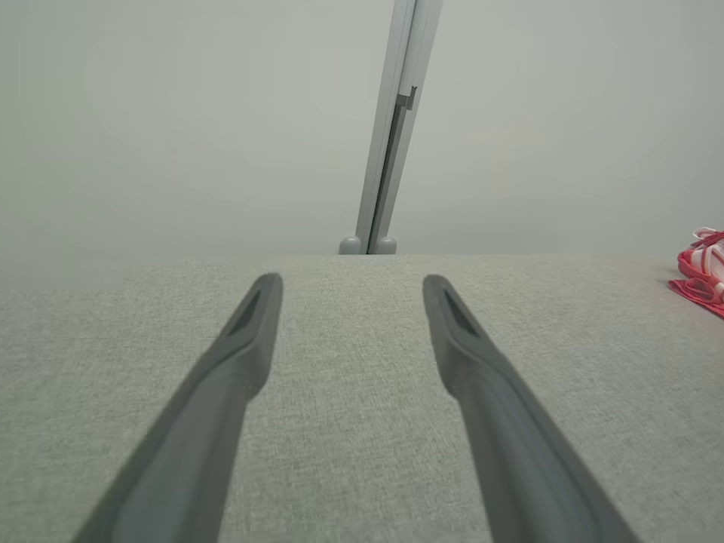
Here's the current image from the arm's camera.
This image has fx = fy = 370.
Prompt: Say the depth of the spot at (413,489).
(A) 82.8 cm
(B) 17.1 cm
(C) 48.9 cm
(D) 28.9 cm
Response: B

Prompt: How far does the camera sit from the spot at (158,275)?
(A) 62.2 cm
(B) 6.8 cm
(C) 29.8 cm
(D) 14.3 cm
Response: C

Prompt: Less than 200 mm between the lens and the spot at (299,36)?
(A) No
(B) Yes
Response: A

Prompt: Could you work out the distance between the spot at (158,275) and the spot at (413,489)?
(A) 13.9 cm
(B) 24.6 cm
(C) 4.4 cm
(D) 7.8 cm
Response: B

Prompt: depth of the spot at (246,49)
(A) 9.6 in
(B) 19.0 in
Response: B

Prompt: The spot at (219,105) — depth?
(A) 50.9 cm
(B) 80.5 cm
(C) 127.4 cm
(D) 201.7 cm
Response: A

